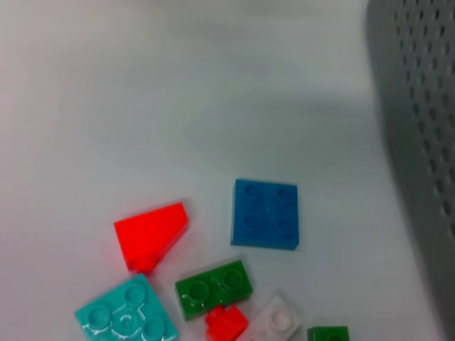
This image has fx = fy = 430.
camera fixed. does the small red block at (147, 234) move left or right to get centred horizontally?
Right.
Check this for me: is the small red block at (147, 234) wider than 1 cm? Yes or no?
Yes.
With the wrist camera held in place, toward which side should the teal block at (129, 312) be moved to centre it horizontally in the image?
Right.
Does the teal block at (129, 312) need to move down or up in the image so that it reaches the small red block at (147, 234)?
Up.
